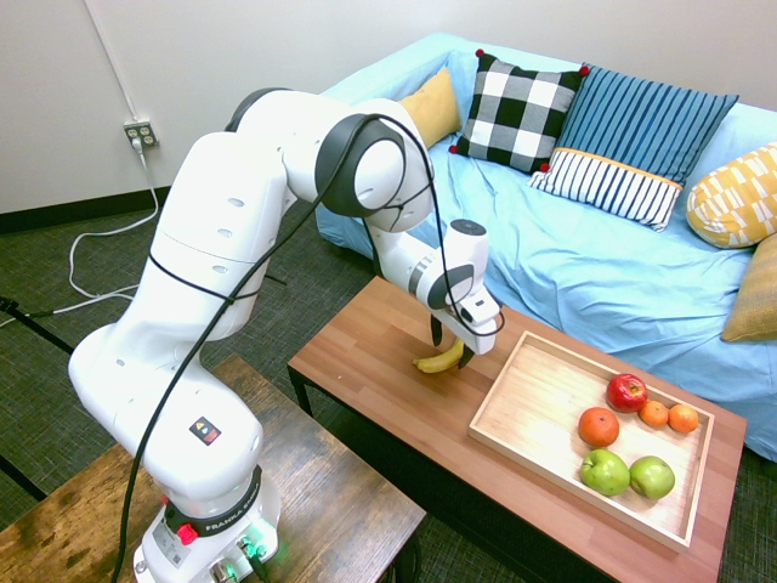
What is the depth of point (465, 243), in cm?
86.7
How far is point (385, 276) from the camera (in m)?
0.911
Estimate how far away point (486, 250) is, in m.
0.901
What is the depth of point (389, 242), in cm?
84.7
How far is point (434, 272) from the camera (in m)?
0.846
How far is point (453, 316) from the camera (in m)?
1.017
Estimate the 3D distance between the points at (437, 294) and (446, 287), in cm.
1.9
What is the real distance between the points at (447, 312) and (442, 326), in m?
0.083
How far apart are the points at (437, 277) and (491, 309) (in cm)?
16.8
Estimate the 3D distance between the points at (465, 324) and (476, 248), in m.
0.187
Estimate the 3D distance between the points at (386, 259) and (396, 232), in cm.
18.7
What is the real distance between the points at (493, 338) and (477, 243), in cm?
21.3
